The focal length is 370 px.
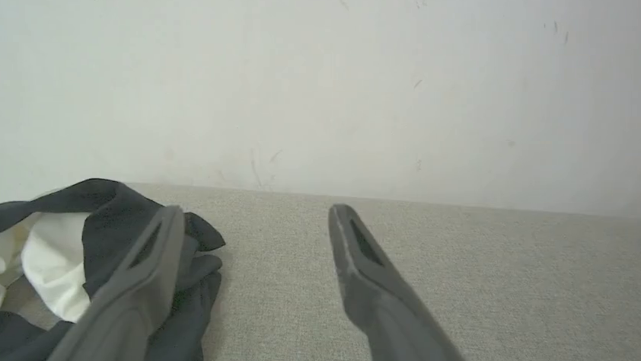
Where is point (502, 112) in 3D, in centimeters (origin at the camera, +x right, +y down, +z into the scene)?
(25.9, -9.8, 57.1)

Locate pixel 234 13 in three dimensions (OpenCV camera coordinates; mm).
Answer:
(-119, -231, 499)

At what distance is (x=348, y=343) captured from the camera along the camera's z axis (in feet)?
0.881

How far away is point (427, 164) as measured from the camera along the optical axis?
0.611m

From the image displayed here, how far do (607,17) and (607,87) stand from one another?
0.095 metres

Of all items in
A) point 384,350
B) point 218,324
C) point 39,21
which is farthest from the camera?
point 39,21

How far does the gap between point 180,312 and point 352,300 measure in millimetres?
190

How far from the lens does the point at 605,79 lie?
1.799 feet

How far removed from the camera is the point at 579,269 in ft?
1.247

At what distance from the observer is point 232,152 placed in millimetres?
602

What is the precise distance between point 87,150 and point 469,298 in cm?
60.5

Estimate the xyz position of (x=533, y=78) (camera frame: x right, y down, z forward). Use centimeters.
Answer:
(29.1, -14.1, 54.7)

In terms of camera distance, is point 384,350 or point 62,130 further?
point 62,130

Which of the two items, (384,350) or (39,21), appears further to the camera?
(39,21)

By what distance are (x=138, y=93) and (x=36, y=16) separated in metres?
0.182

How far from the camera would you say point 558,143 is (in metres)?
0.594

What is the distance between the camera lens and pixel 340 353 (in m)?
0.261

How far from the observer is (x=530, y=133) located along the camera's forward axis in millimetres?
587

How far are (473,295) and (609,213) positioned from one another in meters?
0.467

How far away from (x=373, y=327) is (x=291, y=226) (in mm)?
327

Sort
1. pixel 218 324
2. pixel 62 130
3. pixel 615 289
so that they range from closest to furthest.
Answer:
pixel 218 324
pixel 615 289
pixel 62 130

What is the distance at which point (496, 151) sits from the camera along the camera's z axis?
23.64 inches

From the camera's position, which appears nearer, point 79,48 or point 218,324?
point 218,324
